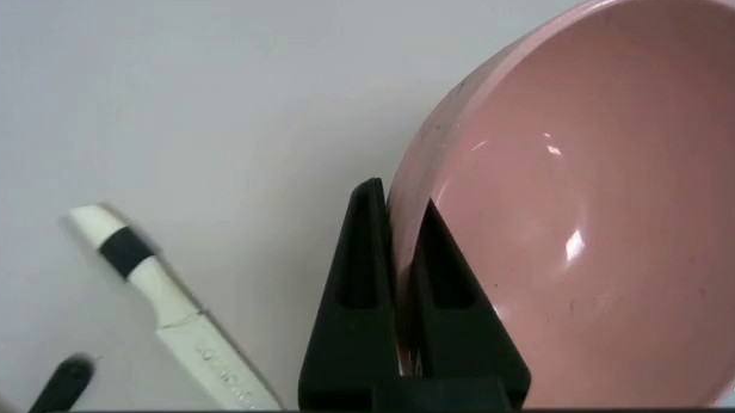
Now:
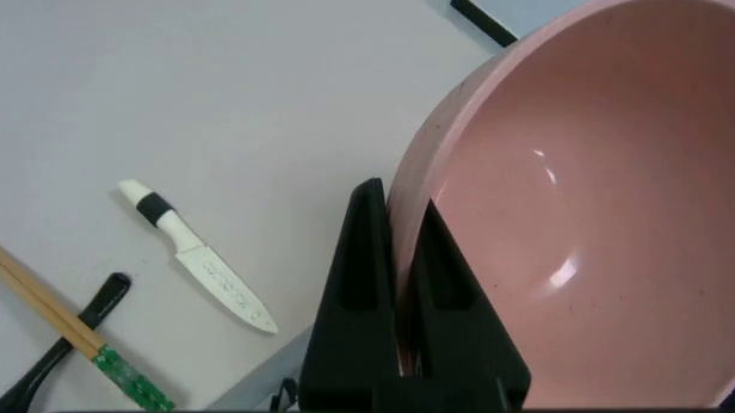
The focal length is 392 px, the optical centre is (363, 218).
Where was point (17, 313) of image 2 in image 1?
out of view
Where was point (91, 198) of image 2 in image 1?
[36, 230]
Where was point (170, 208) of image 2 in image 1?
[150, 254]
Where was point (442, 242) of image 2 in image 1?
on the gripper
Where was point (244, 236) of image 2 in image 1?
[254, 293]
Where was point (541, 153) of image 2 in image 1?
moved
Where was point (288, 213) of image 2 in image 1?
[317, 253]
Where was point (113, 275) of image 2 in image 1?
[65, 364]
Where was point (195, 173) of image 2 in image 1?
[187, 188]
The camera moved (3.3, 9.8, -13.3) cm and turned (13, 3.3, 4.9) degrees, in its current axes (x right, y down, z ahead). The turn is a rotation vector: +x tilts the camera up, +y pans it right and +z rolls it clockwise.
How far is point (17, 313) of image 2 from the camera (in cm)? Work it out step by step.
In image 1: out of view, so can't triangulate
Estimated depth ~ 29.5 cm
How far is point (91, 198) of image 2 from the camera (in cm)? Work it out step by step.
In image 1: (36, 230)
Lens distortion: small
Corrected for the turn = (36, 230) rotated by (-13, -3.3, -4.9) degrees = (-13, 357)
Shift in y = 357 - 198 = 159 px
Pixels from centre = 357 - 218 = 139 px
Depth = (focal length * move down - pixels from centre * move ahead) / shift = (392 * 9.8 - 139 * (-13.3)) / 159 = (3841.6 - (-1848.7)) / 159 = 5690.3 / 159 = 35.8 cm
